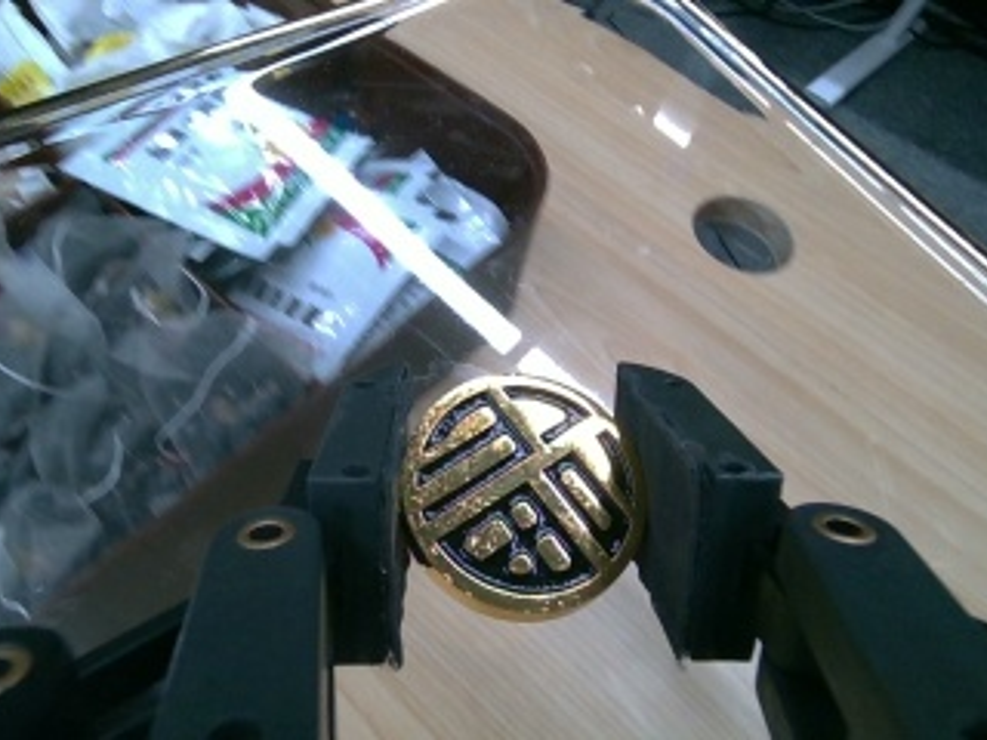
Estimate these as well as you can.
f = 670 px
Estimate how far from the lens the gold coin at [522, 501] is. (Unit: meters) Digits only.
0.090
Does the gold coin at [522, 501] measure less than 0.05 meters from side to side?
yes
